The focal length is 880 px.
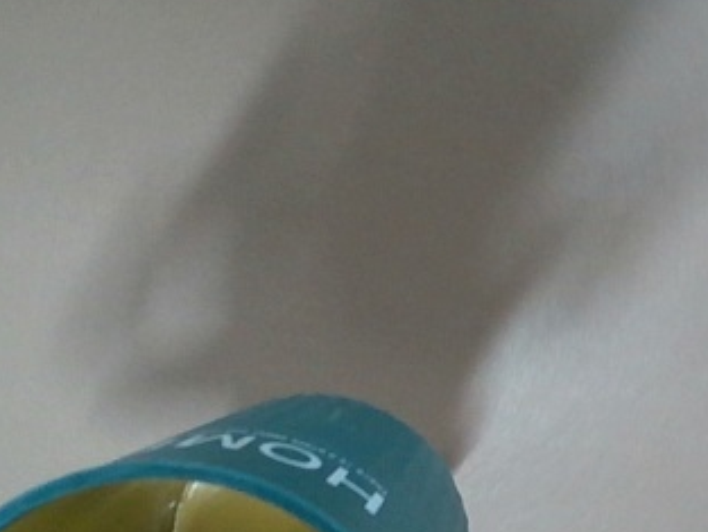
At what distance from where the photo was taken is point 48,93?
24.9 centimetres

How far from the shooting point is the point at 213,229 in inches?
9.79

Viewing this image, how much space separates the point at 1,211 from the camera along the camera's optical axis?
0.842ft

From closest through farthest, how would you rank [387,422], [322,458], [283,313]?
[322,458] < [387,422] < [283,313]

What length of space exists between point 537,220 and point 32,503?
14.9cm

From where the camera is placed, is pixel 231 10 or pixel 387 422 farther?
pixel 231 10

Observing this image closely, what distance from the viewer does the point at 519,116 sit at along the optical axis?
231mm

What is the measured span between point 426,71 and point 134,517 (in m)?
0.13

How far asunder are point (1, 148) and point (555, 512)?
0.18m

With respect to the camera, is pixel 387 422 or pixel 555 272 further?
pixel 555 272

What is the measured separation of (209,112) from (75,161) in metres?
0.04

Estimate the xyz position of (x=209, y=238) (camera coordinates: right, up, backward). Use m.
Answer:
(-0.038, 0.007, -0.249)

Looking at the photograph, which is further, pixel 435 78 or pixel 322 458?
pixel 435 78

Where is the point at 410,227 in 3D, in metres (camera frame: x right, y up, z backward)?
(0.016, 0.010, -0.240)

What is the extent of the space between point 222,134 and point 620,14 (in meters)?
0.11

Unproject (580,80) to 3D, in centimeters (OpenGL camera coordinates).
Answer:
(5.9, 4.9, -22.6)

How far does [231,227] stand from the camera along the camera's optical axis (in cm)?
24.8

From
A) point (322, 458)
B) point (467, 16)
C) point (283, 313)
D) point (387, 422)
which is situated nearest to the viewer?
point (322, 458)

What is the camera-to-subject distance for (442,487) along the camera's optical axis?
0.17 metres

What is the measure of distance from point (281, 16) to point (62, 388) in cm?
12.1

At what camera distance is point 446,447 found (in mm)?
250

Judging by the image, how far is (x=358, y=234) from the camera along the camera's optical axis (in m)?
0.24

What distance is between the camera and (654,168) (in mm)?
227
